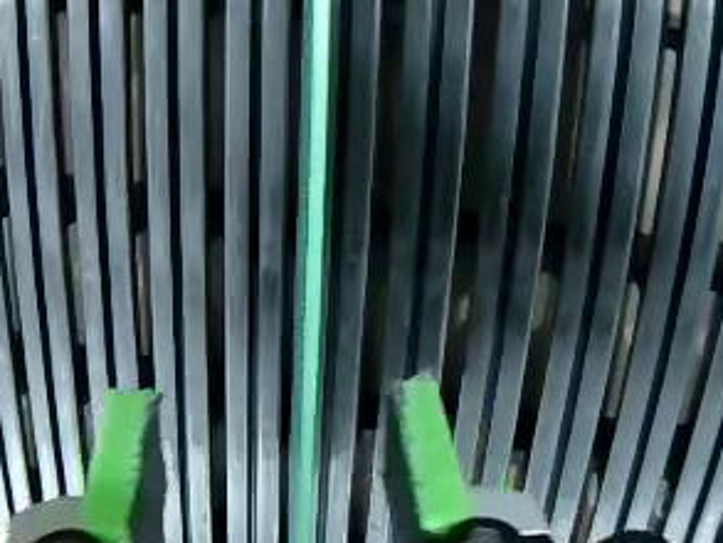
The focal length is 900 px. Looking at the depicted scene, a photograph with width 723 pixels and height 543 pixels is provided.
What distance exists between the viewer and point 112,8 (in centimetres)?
15.5

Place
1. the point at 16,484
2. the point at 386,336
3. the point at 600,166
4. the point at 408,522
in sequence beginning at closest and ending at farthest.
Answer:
the point at 408,522 → the point at 600,166 → the point at 386,336 → the point at 16,484

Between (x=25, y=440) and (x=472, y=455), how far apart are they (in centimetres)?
10.4

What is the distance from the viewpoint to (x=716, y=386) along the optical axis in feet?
0.546

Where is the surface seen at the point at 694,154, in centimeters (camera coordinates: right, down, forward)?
(5.9, -2.0, 15.0)

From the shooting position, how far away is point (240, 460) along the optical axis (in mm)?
192

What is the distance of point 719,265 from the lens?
0.161 meters

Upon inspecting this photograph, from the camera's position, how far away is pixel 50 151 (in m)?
0.169

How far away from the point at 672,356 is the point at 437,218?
0.174ft

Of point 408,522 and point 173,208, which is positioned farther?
point 173,208

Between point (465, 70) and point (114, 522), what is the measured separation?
0.092 metres

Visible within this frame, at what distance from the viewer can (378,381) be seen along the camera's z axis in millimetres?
183

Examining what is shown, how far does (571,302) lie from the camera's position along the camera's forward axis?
165 millimetres

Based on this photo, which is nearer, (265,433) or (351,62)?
(351,62)

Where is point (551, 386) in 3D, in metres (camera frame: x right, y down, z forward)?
(0.037, 0.023, 0.172)

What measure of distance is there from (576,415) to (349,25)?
87 millimetres

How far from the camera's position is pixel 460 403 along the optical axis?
17.8 centimetres

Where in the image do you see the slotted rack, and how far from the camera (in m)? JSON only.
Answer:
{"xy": [677, 154], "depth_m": 0.151}
